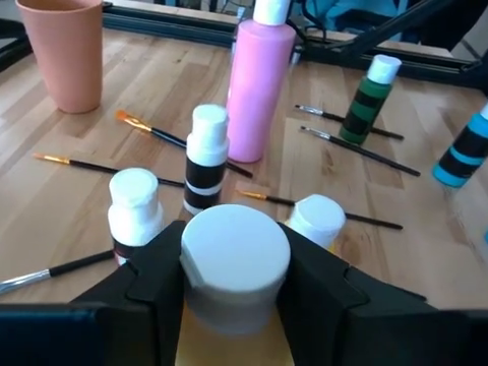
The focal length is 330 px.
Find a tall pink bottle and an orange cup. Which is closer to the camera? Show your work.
Tall pink bottle: pixel (263, 37), depth ≈ 26.8 cm
Orange cup: pixel (63, 21), depth ≈ 32.0 cm
Compare the depths: 26.8 < 32.0
Closer: tall pink bottle
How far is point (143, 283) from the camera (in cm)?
6.6
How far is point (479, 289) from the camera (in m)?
0.266
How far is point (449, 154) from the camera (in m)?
0.347
